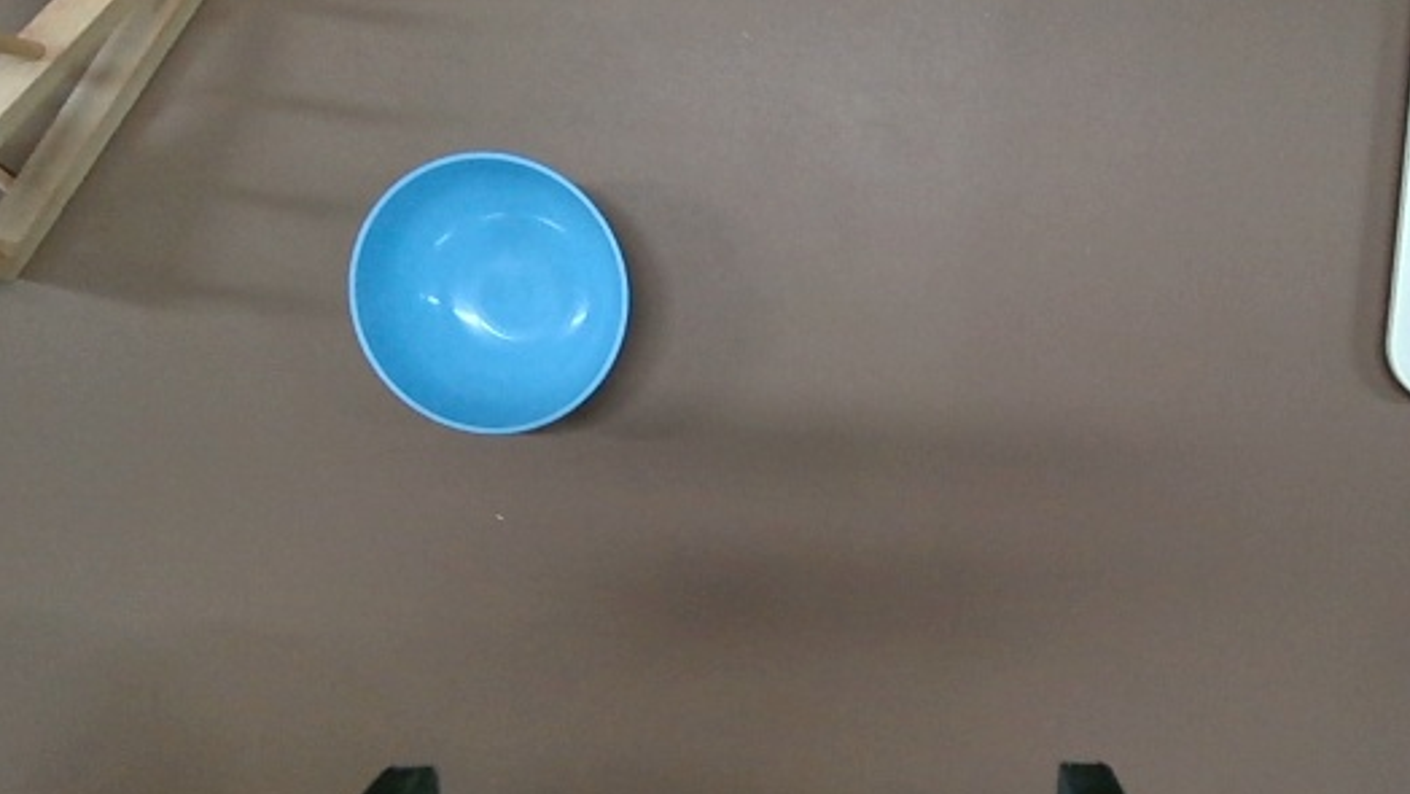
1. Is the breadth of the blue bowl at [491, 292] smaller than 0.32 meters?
yes
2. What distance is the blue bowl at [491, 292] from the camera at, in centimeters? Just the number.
53.7
